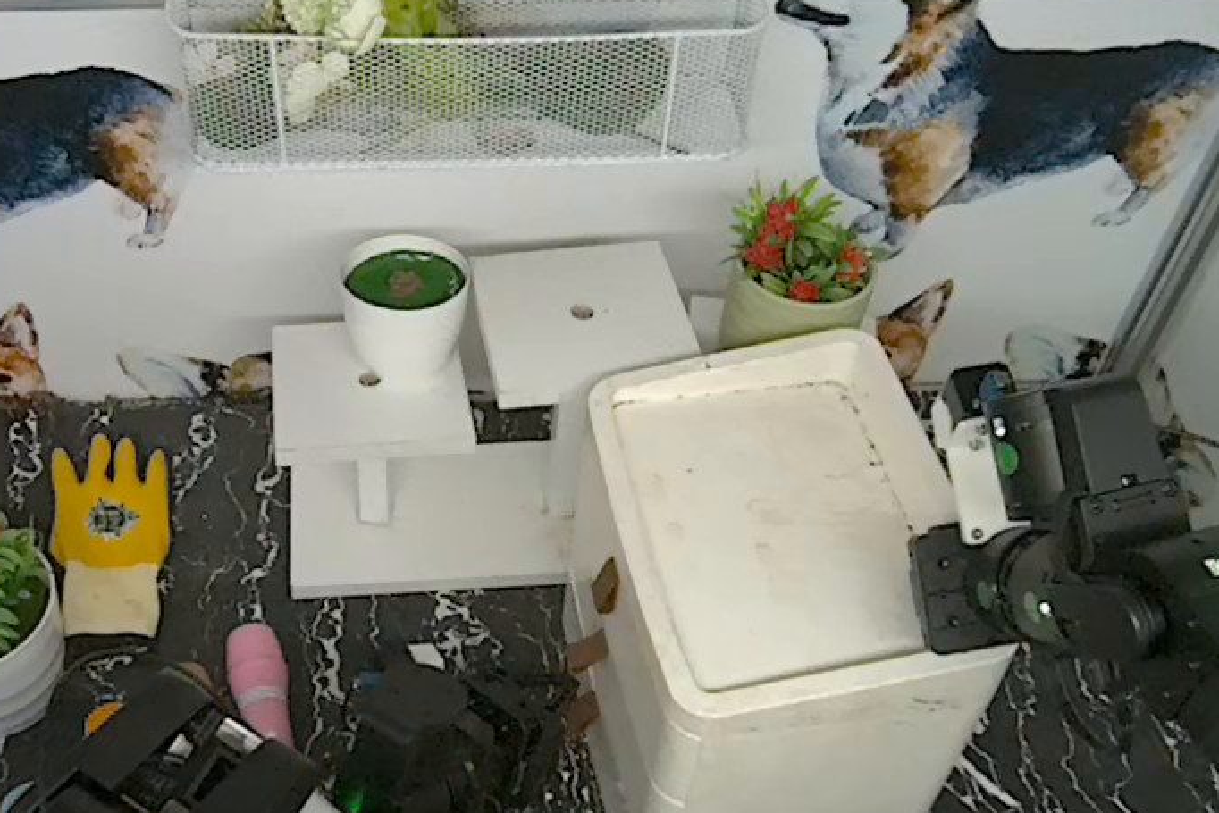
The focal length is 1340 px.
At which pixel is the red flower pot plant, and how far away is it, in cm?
(803, 267), 94.7 cm
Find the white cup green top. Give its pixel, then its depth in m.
(406, 295), 0.982 m
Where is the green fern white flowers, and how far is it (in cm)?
(360, 6), 82.1 cm
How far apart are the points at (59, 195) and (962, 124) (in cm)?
73.6
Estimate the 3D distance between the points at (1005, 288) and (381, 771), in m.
0.756
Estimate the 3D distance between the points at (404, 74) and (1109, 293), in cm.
70.7
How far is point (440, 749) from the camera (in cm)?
81.8
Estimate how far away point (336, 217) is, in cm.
112.4
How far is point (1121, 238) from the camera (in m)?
1.151
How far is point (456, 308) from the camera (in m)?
0.980
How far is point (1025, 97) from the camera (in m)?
1.057
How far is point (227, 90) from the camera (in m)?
0.897
